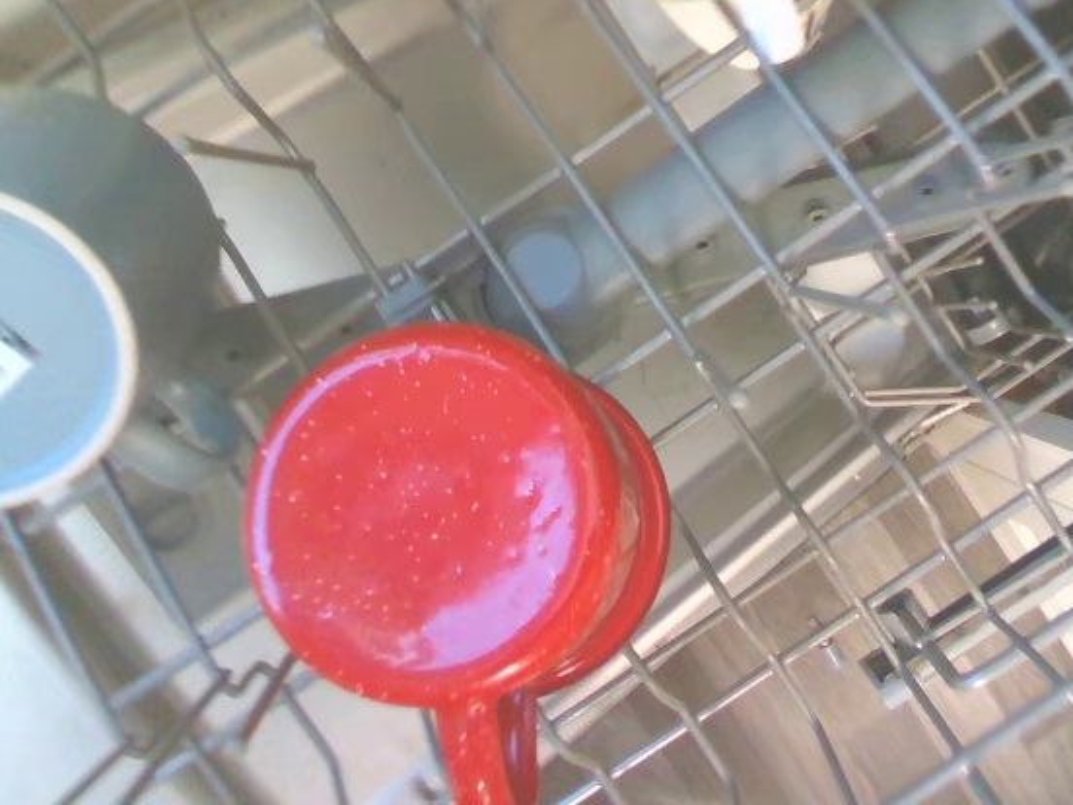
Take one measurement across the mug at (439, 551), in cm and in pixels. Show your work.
True span ≈ 7.8 cm
Opposite edges: (355, 693), (553, 360)
Span in the image = sqrt((553 - 355)^2 + (693 - 360)^2) = 387 px
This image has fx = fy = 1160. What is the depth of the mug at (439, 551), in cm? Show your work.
Distance from the camera = focal length * true span / span in the image = 1160 * 7.8 / 387 = 23.4 cm
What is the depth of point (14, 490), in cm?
26.0
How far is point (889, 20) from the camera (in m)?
0.35
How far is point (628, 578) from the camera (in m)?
0.29
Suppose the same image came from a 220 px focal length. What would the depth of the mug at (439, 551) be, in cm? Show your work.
Distance from the camera = focal length * true span / span in the image = 220 * 7.8 / 387 = 4.4 cm
